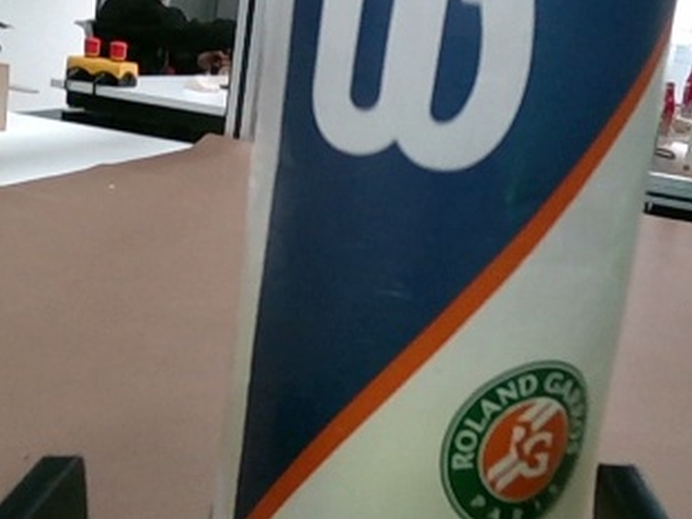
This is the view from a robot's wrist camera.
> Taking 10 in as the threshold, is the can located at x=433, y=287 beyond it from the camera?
No
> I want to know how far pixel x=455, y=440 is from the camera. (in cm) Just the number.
13.6
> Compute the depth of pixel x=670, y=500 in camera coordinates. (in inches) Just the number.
15.0
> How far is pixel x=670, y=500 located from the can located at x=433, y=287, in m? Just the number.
0.300
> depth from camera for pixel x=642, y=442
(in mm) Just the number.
435
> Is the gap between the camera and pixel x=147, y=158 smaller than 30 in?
No
